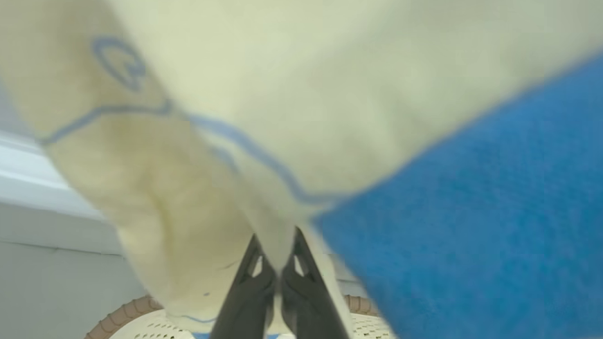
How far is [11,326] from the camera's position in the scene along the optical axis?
0.915 feet

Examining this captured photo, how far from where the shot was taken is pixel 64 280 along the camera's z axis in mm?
293

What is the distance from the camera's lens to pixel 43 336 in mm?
281

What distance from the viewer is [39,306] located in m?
0.288

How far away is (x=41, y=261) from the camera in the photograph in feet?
0.985
